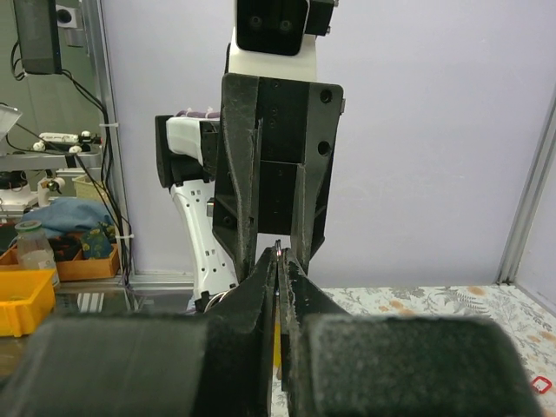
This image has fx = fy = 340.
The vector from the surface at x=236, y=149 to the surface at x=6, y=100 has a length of 2.571 m.
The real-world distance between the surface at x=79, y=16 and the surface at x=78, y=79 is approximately 0.119 m.
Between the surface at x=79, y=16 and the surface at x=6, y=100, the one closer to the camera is the surface at x=79, y=16.
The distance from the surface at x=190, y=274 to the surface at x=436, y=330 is 0.886 m.
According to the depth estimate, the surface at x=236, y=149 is 0.191 m from the camera.
